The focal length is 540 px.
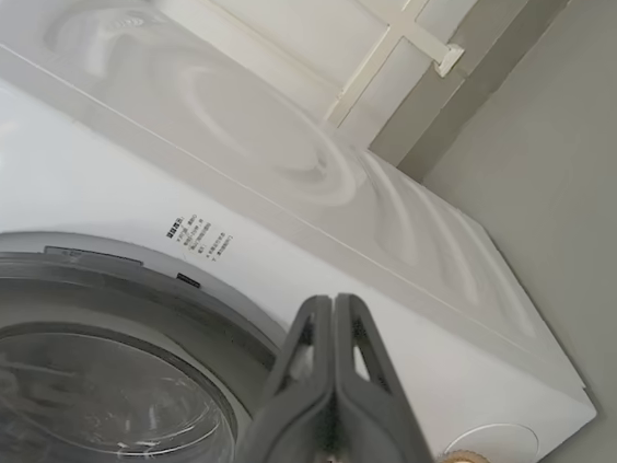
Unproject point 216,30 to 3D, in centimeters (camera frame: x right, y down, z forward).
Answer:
(-20.5, -44.1, 116.4)

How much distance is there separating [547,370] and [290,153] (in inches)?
13.51

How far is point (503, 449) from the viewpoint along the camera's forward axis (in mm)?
556

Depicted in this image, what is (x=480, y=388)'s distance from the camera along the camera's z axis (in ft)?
1.685

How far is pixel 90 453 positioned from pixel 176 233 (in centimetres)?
33.4

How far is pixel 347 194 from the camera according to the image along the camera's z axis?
1.895 ft

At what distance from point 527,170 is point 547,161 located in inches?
1.68

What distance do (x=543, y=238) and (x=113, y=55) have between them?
2.052 feet

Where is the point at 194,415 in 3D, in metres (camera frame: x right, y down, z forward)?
(-0.123, 0.196, 0.572)

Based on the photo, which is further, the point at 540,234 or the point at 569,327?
the point at 540,234

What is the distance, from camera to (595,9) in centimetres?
96.7

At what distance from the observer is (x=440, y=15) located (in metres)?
1.237

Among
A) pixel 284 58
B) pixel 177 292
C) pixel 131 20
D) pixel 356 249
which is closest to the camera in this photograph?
pixel 177 292

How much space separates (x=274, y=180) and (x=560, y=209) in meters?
0.494

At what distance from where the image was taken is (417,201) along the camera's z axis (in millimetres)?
703

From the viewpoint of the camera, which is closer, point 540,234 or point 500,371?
point 500,371

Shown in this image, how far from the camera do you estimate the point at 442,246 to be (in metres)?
0.624

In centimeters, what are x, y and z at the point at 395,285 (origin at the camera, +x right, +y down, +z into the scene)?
(7.6, 4.8, 47.5)

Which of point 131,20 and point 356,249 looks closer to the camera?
point 356,249

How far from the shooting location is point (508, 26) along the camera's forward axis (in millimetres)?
1083

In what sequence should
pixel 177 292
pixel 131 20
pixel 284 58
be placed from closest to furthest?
pixel 177 292 < pixel 131 20 < pixel 284 58

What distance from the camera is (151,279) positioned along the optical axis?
1.332ft

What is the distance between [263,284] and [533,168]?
62.5 centimetres
